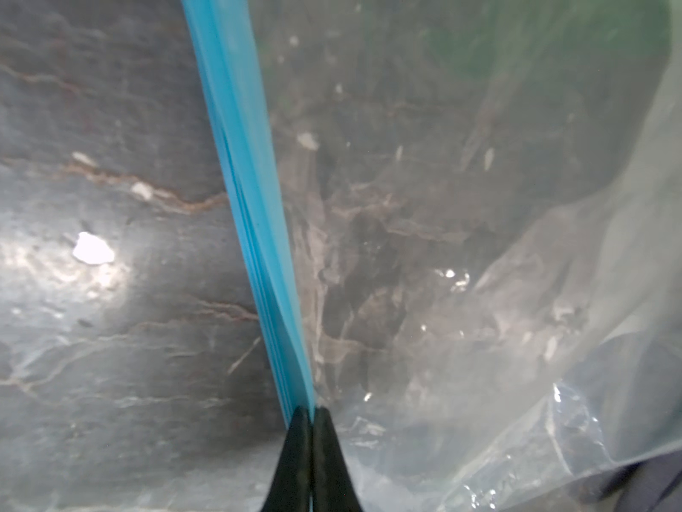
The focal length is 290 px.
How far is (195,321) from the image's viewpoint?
7.5 centimetres

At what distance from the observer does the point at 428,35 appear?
0.075 m

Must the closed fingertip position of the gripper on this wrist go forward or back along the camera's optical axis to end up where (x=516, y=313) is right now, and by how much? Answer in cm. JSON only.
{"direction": "forward", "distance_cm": 2.7}

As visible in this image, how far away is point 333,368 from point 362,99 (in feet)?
0.254

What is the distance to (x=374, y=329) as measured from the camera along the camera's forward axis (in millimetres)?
99

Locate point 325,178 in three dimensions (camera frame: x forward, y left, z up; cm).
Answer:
(7.7, 0.5, 2.0)

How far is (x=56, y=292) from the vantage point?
2.38 inches

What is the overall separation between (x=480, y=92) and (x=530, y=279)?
2.76 inches

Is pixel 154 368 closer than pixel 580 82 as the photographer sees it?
Yes

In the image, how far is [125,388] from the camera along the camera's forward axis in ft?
0.240

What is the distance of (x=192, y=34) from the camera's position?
56mm

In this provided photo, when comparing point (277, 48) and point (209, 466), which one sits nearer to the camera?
point (277, 48)

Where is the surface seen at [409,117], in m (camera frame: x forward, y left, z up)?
(0.080, -0.018, 0.035)

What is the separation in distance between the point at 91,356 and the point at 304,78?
0.084m

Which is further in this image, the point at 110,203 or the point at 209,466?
the point at 209,466

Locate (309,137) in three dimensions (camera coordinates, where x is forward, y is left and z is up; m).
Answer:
(0.072, 0.008, 0.028)

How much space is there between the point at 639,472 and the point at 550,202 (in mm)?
243

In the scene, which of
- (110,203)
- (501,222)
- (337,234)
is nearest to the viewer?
(110,203)

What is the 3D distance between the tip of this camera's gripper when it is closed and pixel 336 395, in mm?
10

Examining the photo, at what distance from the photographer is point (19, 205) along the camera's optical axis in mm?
53

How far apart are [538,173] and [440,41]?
55 millimetres

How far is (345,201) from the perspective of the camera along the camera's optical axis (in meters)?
0.081

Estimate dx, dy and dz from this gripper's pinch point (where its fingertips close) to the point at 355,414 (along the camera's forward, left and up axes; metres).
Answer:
(0.014, -0.013, -0.005)

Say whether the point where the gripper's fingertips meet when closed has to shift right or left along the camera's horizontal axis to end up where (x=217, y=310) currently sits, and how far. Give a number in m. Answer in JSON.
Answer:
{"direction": "left", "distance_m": 0.026}

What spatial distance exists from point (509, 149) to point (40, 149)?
122 mm

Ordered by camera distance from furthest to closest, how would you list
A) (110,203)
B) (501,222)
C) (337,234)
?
(501,222) → (337,234) → (110,203)

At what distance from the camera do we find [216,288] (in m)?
0.074
